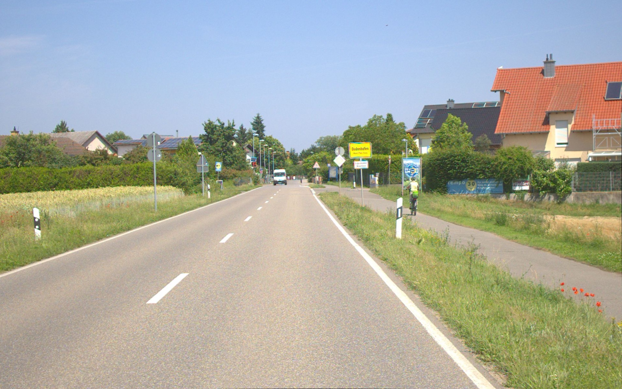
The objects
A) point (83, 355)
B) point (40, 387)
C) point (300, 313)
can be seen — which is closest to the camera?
point (40, 387)

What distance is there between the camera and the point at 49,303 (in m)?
13.4

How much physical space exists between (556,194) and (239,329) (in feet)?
213

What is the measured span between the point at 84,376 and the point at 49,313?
4289 millimetres

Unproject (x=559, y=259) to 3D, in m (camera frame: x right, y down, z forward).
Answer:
(5.52, 1.50, 24.42)

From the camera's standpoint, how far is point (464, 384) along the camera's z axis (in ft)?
26.2

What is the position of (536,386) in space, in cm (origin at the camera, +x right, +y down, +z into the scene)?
(154, 132, 751)

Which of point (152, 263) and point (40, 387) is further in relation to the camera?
point (152, 263)

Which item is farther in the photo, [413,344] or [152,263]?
[152,263]

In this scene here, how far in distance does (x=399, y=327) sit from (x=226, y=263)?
8053 millimetres

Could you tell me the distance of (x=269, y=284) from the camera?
15234 mm

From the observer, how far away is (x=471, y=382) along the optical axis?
26.7 feet

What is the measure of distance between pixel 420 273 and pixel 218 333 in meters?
5.38

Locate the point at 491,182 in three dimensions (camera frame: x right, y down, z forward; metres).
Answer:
(12.38, -0.51, 75.34)

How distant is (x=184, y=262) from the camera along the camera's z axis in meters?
19.1

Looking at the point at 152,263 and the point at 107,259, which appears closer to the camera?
the point at 152,263

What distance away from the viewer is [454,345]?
9794 millimetres

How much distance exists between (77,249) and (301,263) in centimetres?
698

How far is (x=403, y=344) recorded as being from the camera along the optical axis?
9.91 metres

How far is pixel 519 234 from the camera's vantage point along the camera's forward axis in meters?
32.9

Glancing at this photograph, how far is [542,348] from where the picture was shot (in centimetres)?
895

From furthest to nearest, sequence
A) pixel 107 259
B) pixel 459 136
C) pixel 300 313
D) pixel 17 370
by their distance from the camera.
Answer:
pixel 459 136
pixel 107 259
pixel 300 313
pixel 17 370

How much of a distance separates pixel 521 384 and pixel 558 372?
0.37 meters
